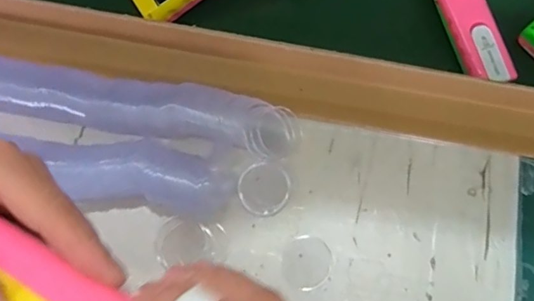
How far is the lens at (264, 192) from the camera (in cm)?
42.3
